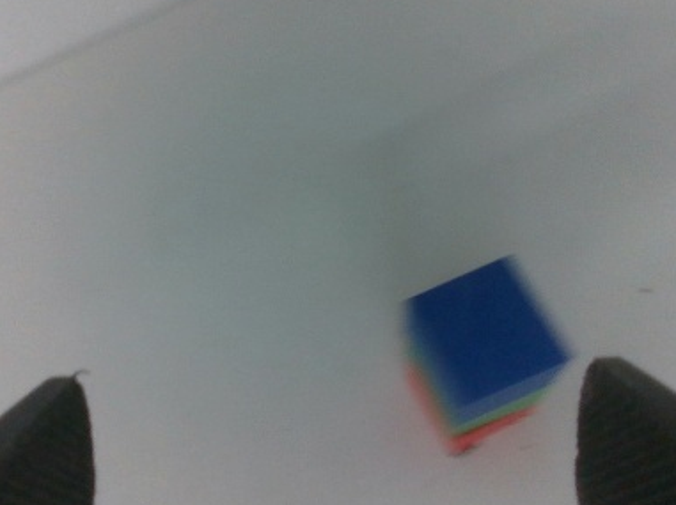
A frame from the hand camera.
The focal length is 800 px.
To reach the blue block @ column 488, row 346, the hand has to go right.
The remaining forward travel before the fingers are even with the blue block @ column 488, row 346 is 18.3 cm.
